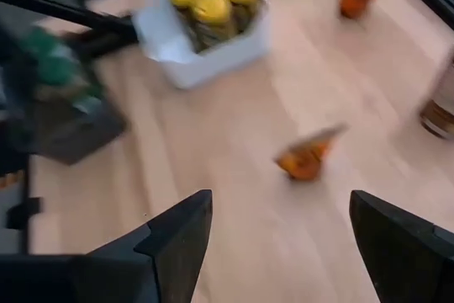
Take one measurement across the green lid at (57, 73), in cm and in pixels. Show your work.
Real span ~ 3.8 cm
Opposite edges: (57, 57), (57, 85)
Span in the image = 85 - 57 = 28 px
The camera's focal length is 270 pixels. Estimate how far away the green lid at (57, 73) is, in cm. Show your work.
Distance = focal length * real span / span in the image = 270 * 3.8 / 28 = 36.6 cm
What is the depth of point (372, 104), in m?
0.40
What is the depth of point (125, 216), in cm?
38.4
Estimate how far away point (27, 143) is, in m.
0.38
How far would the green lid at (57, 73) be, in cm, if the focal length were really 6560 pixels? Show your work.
Distance = focal length * real span / span in the image = 6560 * 3.8 / 28 = 890.3 cm
